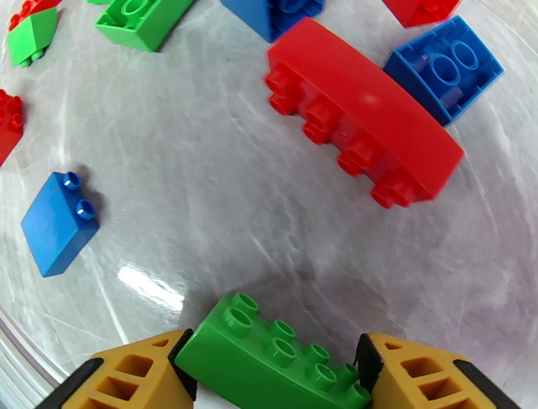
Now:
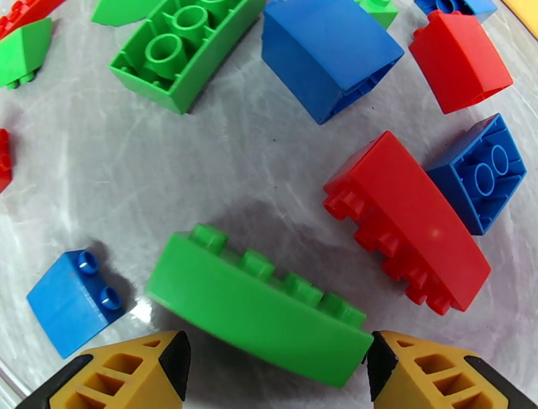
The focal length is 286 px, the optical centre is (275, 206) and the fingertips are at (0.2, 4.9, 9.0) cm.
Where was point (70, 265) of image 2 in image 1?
[56, 181]
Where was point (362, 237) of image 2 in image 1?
[309, 129]
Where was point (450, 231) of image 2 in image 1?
[391, 100]
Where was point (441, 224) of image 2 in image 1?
[377, 92]
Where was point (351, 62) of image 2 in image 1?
out of view
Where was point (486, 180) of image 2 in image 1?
[448, 71]
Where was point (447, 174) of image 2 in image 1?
[396, 62]
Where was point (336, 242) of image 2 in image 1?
[289, 142]
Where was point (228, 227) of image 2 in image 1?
[186, 135]
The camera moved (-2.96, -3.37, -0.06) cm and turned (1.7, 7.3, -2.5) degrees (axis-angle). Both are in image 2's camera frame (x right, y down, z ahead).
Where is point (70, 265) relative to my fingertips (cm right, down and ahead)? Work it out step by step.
Match in image 1: (56, 181)
Lens distortion: too large to triangulate
Estimated depth ≈ 8.0 cm
Right of the camera ≈ -7.5 cm
Down from the camera ≈ 2.1 cm
Offset = (right, down, depth) - fingertips = (-7.5, 2.1, 8.0) - (0.2, 4.9, 9.0) = (-7.7, -2.8, -1.0) cm
Would closing now pinch that exact spot? no
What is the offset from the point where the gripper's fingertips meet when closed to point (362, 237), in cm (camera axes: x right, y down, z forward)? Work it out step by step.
Match in image 1: (309, 129)
Lens distortion: small
With the camera's turn undone = (309, 129) rotated by (-1.7, -7.3, 2.5) degrees = (275, 139)
Parallax in y = 139 - 237 = -98 px
Pixels from centre = 139 - 206 = -67 px
Depth = (focal length · move down - pixels from centre · move ahead) / parallax = (286 · (-3.37) - (-67) · (-0.06)) / (-98) = (-963.82 - 4.02) / (-98) = -967.84 / (-98) = 9.9 cm
Right of the camera = (x - centre x) · depth / focal length = (362 - 275) · 9.9 / 286 = 3.0 cm
Down from the camera = (y - centre y) · depth / focal length = (237 - 206) · 9.9 / 286 = 1.1 cm
Offset = (right, down, depth) - fingertips = (3.0, 1.1, 9.9) - (0.2, 4.9, 9.0) = (2.8, -3.8, 0.9) cm
Would closing now pinch that exact spot? no
